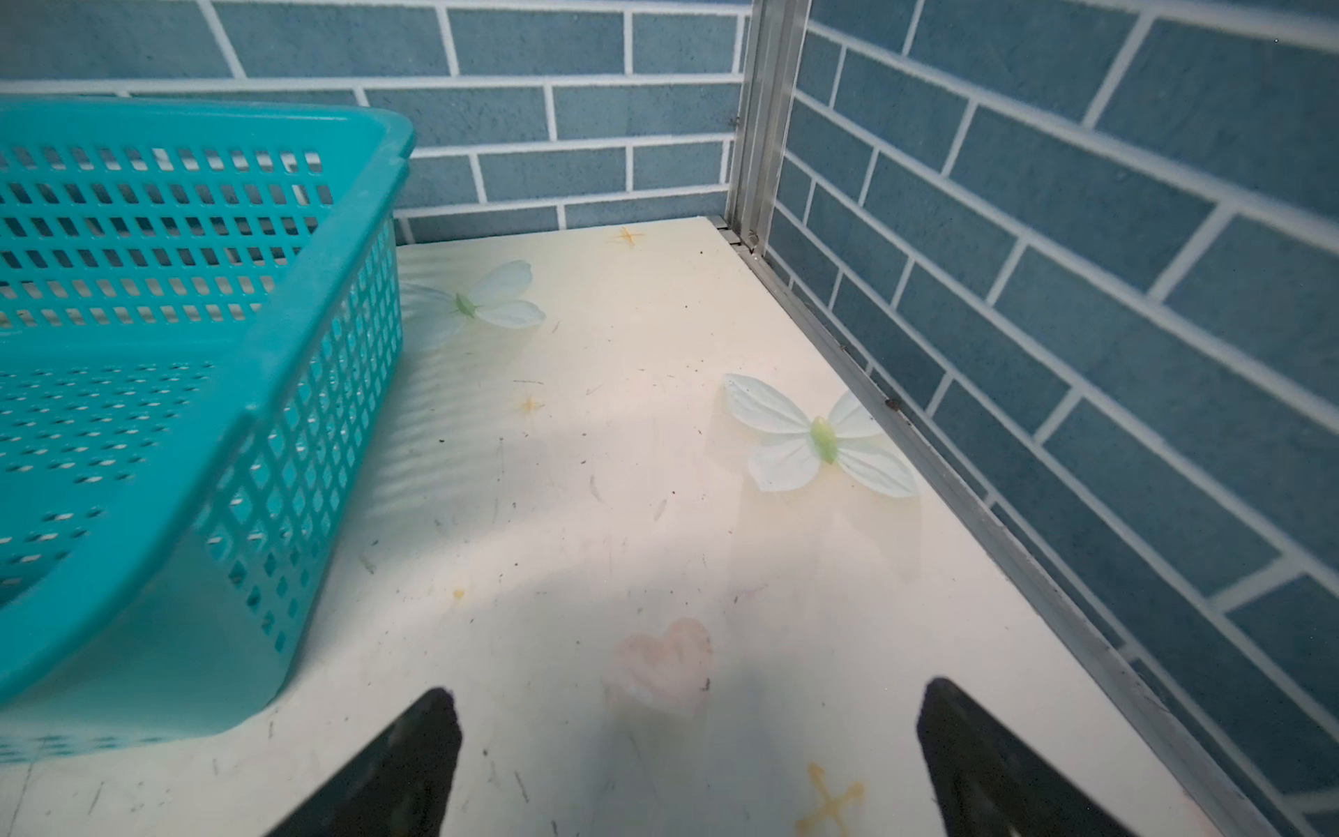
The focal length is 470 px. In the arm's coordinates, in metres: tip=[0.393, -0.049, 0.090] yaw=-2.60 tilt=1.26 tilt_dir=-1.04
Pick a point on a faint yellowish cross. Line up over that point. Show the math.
Faint yellowish cross: at (858, 792)
Going straight down, the gripper lands at: (660, 790)
Gap right in the image ≈ 0.066 m
Gap up in the image ≈ 0.001 m
Image right, in the arm's axes = (cos(yaw), sin(yaw)) = (cos(-2.60), sin(-2.60)) = (-0.857, -0.516)
Image up, in the arm's axes = (-sin(yaw), cos(yaw)) = (0.516, -0.857)
Move = gap right * image right + gap up * image up = 0.066 * (-0.857, -0.516) + 0.001 * (0.516, -0.857) = (-0.056, -0.035) m
New position = tip + move = (0.393, -0.049) + (-0.056, -0.035) = (0.337, -0.084) m
Distance to move = sqrt((-0.056)^2 + (-0.035)^2) = 0.066 m
Lined up before moving (within 0.02 m)? 0.066 >= 0.02, so no
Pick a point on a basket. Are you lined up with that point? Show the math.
Basket: at (202, 298)
Going straight down, the gripper lands at: (660, 790)
Gap right in the image ≈ -0.257 m
Gap up in the image ≈ 0.195 m
Image right, in the arm's axes = (cos(yaw), sin(yaw)) = (cos(-2.60), sin(-2.60)) = (-0.857, -0.516)
Image up, in the arm's axes = (-sin(yaw), cos(yaw)) = (0.516, -0.857)
Move = gap right * image right + gap up * image up = -0.257 * (-0.857, -0.516) + 0.195 * (0.516, -0.857) = (0.321, -0.035) m
New position = tip + move = (0.393, -0.049) + (0.321, -0.035) = (0.714, -0.084) m
Distance to move = sqrt(0.321^2 + (-0.035)^2) = 0.323 m
Lined up (within 0.02 m)? 0.323 >= 0.02, so no
